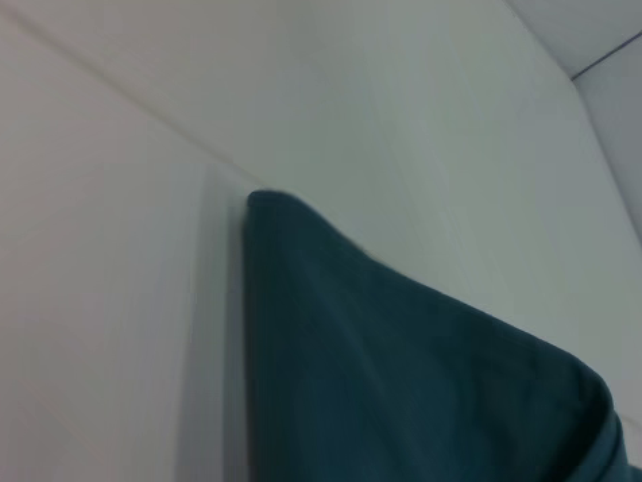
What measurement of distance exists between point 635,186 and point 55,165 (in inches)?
34.24

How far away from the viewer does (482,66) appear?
76.4cm

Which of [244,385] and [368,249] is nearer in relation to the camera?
[244,385]

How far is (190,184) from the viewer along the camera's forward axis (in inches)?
12.56

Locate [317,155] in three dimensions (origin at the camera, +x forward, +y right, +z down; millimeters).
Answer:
(415, -2, -43)

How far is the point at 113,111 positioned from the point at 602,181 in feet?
2.462

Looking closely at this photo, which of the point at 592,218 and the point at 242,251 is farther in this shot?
the point at 592,218

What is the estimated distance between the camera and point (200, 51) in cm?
37.5

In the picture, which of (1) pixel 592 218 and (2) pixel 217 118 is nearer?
(2) pixel 217 118

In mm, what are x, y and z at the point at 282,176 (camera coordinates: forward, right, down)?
(377, -17, -29)

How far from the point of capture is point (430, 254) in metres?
0.464

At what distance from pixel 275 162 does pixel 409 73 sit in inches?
9.58

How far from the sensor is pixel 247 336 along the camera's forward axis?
29.6 cm

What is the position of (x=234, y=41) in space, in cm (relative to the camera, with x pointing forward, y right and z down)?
(40.6, -4.2, -9.6)

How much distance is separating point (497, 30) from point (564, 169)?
17.2cm

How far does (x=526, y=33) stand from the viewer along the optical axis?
1004mm

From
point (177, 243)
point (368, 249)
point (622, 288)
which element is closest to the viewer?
point (177, 243)

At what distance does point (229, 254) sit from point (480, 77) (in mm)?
487

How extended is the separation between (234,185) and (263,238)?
0.032 metres

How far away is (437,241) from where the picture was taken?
48.1 centimetres

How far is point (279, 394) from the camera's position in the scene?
0.279m

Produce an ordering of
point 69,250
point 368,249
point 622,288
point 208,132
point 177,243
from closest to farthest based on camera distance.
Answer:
point 69,250
point 177,243
point 208,132
point 368,249
point 622,288

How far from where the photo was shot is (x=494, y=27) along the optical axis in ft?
2.873
